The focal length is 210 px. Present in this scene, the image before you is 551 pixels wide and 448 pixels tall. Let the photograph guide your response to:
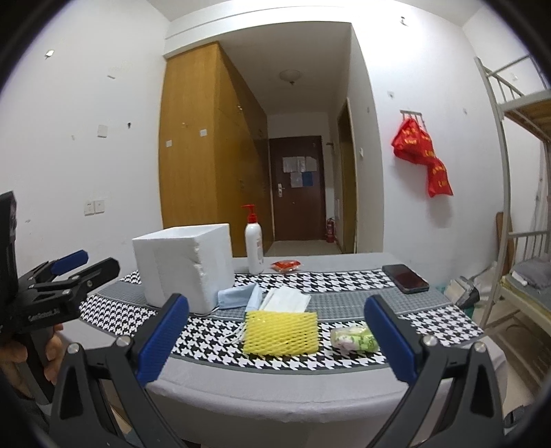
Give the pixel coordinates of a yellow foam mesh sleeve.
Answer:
[281,333]

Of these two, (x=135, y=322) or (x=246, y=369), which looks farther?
(x=135, y=322)

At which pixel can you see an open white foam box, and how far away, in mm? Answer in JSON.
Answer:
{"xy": [184, 267], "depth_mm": 370}

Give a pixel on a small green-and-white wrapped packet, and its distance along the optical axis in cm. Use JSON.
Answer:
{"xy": [355, 339], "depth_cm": 24.8}

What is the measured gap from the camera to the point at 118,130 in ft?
3.602

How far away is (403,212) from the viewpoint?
132.9 centimetres

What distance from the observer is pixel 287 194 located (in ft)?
13.264

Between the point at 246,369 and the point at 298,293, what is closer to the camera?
the point at 246,369

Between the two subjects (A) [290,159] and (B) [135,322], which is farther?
(A) [290,159]

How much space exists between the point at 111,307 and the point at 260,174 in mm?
3048

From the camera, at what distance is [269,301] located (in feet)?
1.171

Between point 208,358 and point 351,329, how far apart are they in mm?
212

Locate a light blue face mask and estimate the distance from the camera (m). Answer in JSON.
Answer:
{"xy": [238, 296], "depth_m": 0.420}

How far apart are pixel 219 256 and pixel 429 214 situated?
1556 millimetres

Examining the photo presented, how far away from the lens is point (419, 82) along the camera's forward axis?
107.2 centimetres

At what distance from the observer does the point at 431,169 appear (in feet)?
3.836

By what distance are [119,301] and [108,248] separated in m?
1.000

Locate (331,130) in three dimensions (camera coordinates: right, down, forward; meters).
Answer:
(1.014, -1.891, 3.424)

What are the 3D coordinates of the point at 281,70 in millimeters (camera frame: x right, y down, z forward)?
(77, -2071, 2065)

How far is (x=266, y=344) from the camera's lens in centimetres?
27.4

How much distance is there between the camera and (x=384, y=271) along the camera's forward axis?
0.529 meters
